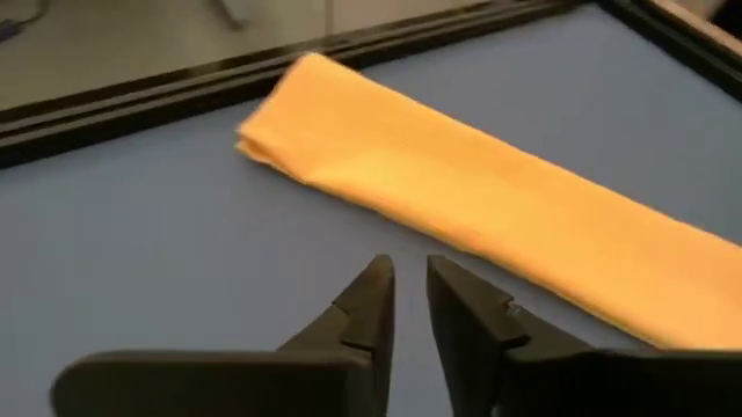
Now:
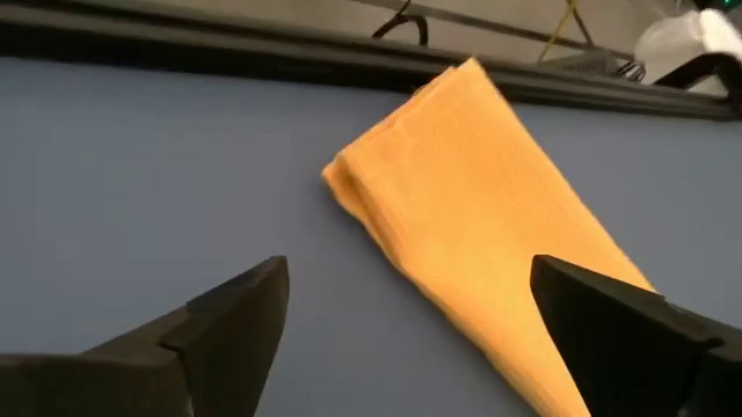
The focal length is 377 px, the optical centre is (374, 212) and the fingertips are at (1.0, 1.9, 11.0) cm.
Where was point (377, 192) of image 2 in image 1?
[272, 145]
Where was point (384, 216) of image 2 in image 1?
[283, 157]
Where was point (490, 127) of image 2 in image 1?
[342, 87]
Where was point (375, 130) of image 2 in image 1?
[255, 112]
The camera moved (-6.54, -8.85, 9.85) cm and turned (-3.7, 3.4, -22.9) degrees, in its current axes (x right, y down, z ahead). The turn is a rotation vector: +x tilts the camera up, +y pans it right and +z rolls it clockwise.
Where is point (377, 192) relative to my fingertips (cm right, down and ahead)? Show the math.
Match in image 1: (272, 145)
Lens distortion: small
Corrected for the turn = (272, 145) rotated by (3.7, -3.4, 22.9) degrees = (287, 79)
Disparity in y = 79 − 192 = -113 px
Pixels from centre = 79 − 212 = -133 px
Depth = (focal length × move down − pixels from centre × move ahead) ÷ disparity = (377 × (-8.85) − (-133) × 9.85) ÷ (-113) = (-3336.45 − (-1310.05)) ÷ (-113) = -2026.4 ÷ (-113) = 17.9 cm
Right of the camera = (x − centre x) × depth ÷ focal length = (377 − 374) × 17.9 ÷ 377 = 0.1 cm
Down from the camera = (y − centre y) × depth ÷ focal length = (192 − 212) × 17.9 ÷ 377 = -0.9 cm
From the fingertips = (right, down, depth) − fingertips = (0.1, -0.9, 17.9) − (1.0, 1.9, 11.0) = (-0.9, -2.8, 6.9) cm
Would closing now pinch that exact spot? no
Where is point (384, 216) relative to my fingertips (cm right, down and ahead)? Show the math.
Match in image 1: (283, 157)
Lens distortion: small
Corrected for the turn = (283, 157) rotated by (3.7, -3.4, 22.9) degrees = (293, 95)
Disparity in y = 95 − 216 = -121 px
Pixels from centre = 95 − 212 = -117 px
Depth = (focal length × move down − pixels from centre × move ahead) ÷ disparity = (377 × (-8.85) − (-117) × 9.85) ÷ (-121) = (-3336.45 − (-1152.45)) ÷ (-121) = -2184 ÷ (-121) = 18.0 cm
Right of the camera = (x − centre x) × depth ÷ focal length = (384 − 374) × 18.0 ÷ 377 = 0.5 cm
Down from the camera = (y − centre y) × depth ÷ focal length = (216 − 212) × 18.0 ÷ 377 = 0.2 cm
From the fingertips = (right, down, depth) − fingertips = (0.5, 0.2, 18.0) − (1.0, 1.9, 11.0) = (-0.5, -1.7, 7.0) cm
Would closing now pinch that exact spot? no
